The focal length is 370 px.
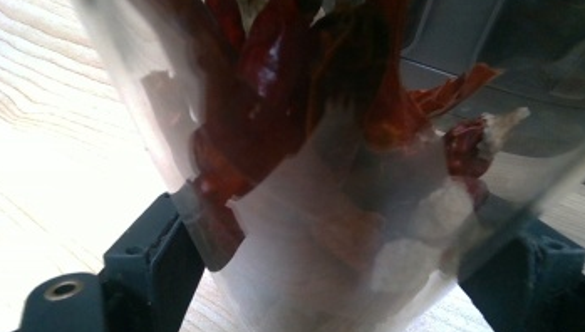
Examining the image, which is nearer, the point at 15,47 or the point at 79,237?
the point at 79,237

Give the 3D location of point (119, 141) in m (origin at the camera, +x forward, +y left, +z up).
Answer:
(0.192, 0.091, 0.013)

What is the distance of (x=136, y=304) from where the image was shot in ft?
0.223

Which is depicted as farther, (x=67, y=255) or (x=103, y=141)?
(x=103, y=141)

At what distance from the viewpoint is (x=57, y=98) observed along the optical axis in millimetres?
211

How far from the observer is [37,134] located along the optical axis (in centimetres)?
19.4

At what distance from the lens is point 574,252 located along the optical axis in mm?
67

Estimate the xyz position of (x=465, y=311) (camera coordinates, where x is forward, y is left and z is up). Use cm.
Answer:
(14.0, -6.8, -5.7)

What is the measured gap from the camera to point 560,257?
0.221 ft

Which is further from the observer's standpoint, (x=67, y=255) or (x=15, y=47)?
(x=15, y=47)

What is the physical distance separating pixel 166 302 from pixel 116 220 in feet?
0.349

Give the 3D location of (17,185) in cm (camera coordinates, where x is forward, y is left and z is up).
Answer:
(17.5, 13.4, -0.9)

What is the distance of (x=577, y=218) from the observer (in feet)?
0.554

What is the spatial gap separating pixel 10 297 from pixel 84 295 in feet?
0.385

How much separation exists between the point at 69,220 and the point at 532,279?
176 millimetres

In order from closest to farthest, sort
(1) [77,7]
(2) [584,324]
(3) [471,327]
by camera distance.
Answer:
(2) [584,324] → (3) [471,327] → (1) [77,7]

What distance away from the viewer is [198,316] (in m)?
0.139

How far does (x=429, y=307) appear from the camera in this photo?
0.441 feet

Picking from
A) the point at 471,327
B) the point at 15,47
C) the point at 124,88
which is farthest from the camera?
the point at 15,47

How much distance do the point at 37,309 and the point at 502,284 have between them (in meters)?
0.089

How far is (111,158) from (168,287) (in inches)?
5.26

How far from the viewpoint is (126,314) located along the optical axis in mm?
68

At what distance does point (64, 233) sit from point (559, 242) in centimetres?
17.8
